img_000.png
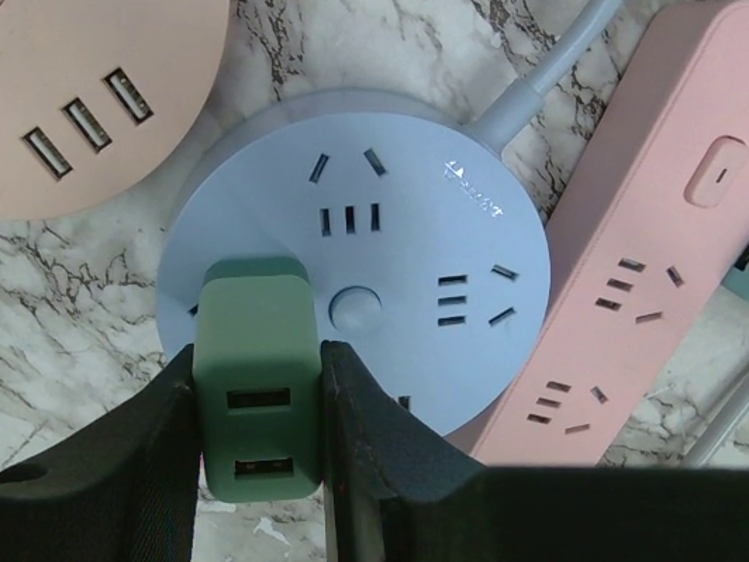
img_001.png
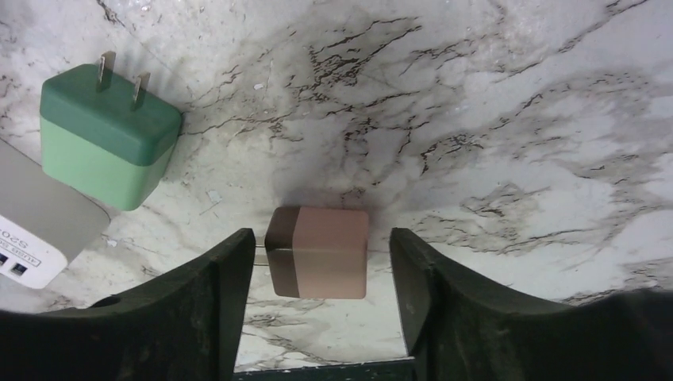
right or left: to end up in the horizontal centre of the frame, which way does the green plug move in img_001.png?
right
